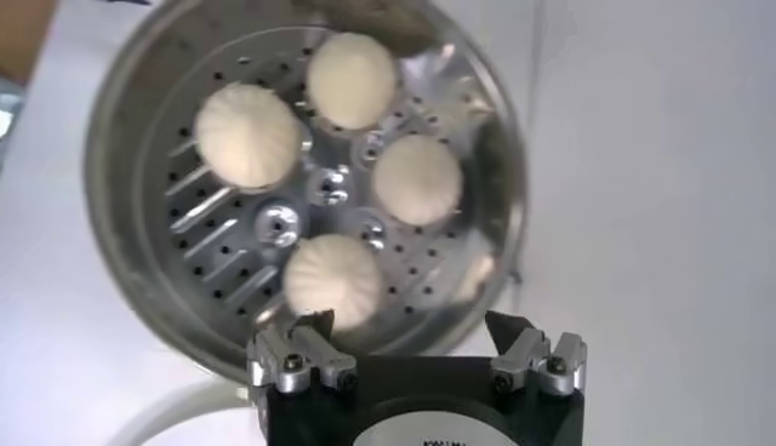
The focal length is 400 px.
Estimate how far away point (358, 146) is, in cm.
34.8
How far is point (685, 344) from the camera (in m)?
0.590
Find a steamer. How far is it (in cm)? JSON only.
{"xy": [120, 217], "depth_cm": 24.8}
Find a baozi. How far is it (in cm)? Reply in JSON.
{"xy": [416, 178], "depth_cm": 32.4}
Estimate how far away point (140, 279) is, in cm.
24.4
